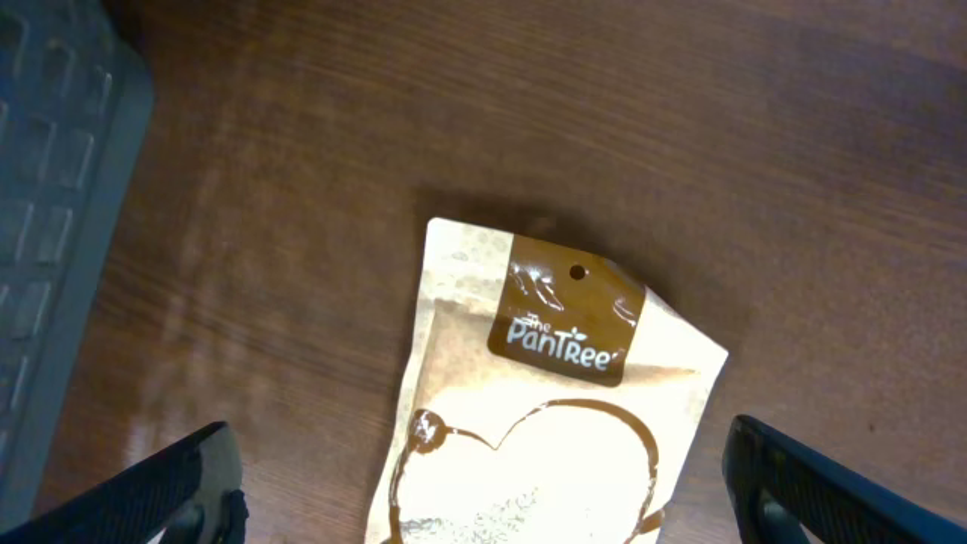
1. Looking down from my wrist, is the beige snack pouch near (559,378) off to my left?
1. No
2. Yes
1
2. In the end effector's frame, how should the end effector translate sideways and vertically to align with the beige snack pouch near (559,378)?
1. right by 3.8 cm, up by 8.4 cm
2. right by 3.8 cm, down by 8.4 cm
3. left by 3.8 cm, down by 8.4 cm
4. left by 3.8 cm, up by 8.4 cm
2
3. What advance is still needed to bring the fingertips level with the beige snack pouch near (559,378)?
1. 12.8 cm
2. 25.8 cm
1
